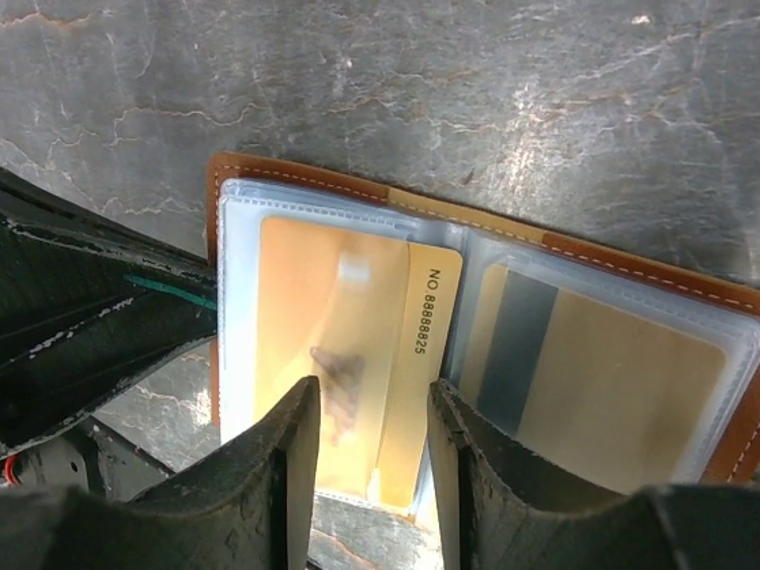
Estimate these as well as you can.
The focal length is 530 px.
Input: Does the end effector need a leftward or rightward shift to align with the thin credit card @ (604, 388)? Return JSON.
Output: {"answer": "right"}
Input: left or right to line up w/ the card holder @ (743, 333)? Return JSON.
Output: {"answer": "right"}
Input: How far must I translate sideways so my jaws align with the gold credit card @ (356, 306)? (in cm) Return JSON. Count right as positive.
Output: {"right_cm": -0.4}
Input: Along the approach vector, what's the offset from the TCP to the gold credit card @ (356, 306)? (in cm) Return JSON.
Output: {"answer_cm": 1.5}
